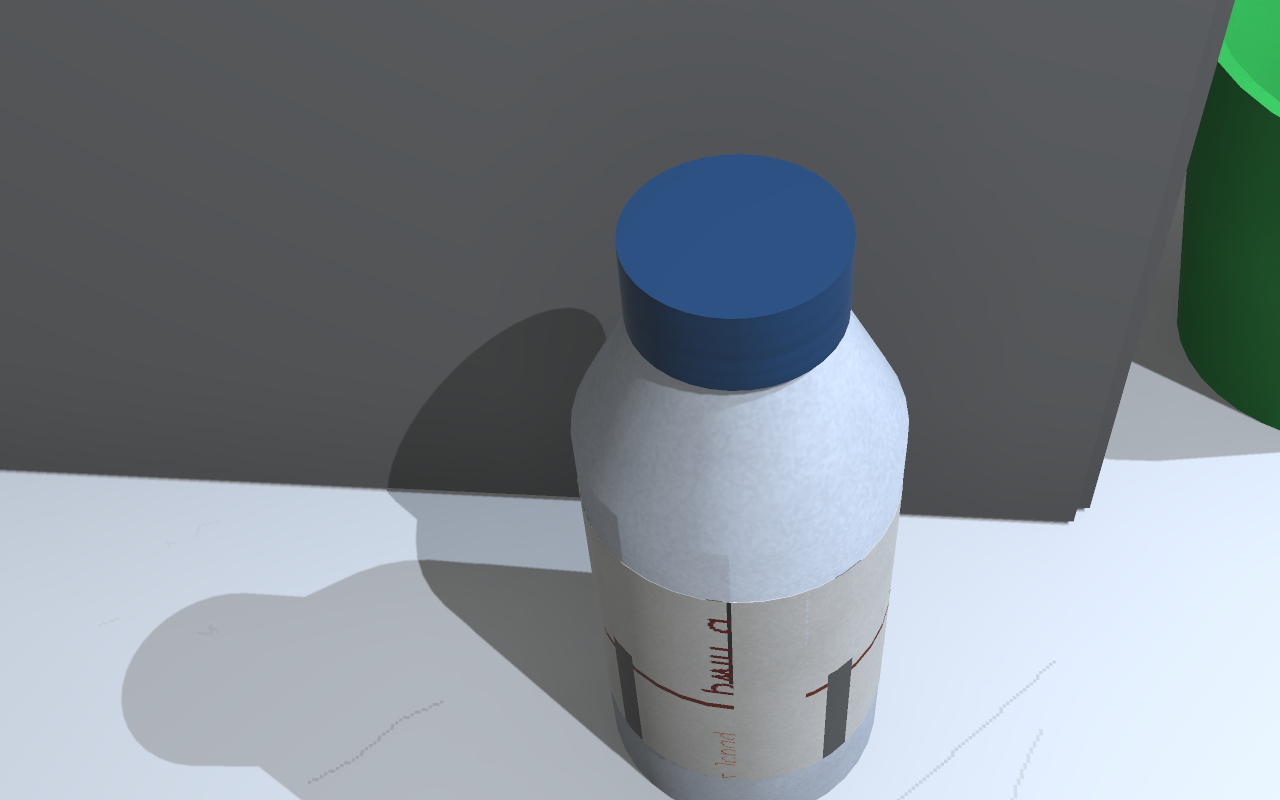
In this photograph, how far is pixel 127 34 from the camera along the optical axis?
222mm

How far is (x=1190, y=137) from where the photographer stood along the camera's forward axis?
0.721ft

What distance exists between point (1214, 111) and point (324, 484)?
7.44 inches

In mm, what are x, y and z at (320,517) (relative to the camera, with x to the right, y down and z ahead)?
(-67, 24, 303)

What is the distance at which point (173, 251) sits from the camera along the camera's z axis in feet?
0.846

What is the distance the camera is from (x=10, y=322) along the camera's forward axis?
0.278m

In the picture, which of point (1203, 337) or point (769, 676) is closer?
point (769, 676)

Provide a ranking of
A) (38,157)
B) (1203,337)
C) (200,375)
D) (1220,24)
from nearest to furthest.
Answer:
(1220,24), (38,157), (200,375), (1203,337)

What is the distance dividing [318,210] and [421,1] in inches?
1.91

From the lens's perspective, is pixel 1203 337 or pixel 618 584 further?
pixel 1203 337

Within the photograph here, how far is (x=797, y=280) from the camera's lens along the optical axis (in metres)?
0.176

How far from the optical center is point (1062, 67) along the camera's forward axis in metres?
0.209

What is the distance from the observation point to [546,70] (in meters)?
0.219

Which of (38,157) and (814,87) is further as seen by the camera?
(38,157)

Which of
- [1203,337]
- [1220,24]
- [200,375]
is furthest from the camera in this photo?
[1203,337]

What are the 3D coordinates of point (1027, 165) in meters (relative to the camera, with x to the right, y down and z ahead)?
(0.059, -0.036, 0.223)

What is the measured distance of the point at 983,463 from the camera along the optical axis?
27.8 centimetres

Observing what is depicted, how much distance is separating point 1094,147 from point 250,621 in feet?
0.591

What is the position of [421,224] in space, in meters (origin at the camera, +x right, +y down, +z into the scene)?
(-0.037, -0.030, 0.246)

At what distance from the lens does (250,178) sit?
0.242 m

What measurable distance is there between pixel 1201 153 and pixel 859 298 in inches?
3.13

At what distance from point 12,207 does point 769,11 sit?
13.8 cm

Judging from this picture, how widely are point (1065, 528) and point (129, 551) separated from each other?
0.190 m
